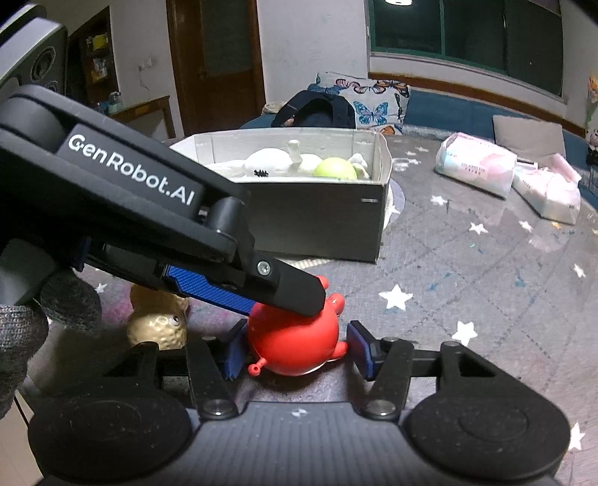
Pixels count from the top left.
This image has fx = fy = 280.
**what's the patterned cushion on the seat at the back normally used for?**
Resting or leaning against

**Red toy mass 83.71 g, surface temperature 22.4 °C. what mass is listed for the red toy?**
83.71 g

**What's the camera's distance to the star-patterned counter at <467, 269>? Don't use digits.**
twenty-two centimetres

**Report the depth value at the point at <318, 224>. Don't use digits.**
twenty-two centimetres

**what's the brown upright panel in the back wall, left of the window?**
A door

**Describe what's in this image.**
A gripper's jaws are around a round red toy on a star-patterned surface, with an open box of items, a small gold-colored figure and two soft packs nearby.

**Tell me which of the surface at <141, 366> and the tan toy at <157, 322> is more distant from the lens.**
the tan toy at <157, 322>

**Please estimate how far the tan toy at <157, 322> lies from the star-patterned counter at <467, 269>. Don't use digits.**
twenty-five centimetres

